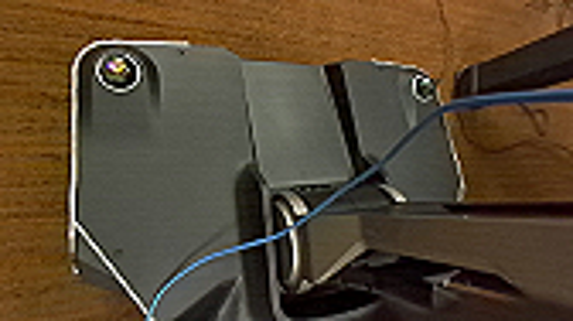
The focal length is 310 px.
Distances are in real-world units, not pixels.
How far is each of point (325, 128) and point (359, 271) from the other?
29.3 cm

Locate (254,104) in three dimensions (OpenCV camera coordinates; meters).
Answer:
(-0.054, -0.095, 0.518)

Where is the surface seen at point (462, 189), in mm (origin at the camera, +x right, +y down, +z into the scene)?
(353, 58, 621)

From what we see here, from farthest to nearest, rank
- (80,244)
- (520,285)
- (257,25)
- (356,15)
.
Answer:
(356,15), (257,25), (80,244), (520,285)

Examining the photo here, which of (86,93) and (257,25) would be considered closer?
(86,93)

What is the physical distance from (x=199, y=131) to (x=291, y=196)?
0.163 metres

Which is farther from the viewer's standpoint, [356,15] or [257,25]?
[356,15]

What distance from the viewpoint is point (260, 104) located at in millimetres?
524

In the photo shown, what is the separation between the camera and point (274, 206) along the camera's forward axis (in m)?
0.392

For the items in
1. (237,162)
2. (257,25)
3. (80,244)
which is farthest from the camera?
(257,25)

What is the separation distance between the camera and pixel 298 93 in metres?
0.562

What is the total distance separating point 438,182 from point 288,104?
33.1 cm

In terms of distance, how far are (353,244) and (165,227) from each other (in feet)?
0.776

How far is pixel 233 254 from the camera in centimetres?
40.5

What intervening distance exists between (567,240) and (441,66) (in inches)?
35.94

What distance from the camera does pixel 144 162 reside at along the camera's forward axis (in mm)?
402

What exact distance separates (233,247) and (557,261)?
1.070 ft

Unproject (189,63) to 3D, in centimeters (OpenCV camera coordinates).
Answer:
(-14.2, -14.3, 45.5)

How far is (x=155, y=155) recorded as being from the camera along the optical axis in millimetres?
409

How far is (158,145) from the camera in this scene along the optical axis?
0.413 meters

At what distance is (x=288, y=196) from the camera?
1.269ft

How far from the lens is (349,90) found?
1.842 feet
